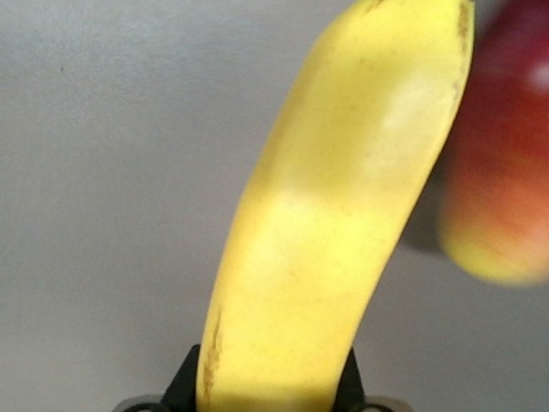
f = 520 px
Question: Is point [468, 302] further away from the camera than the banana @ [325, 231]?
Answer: Yes.

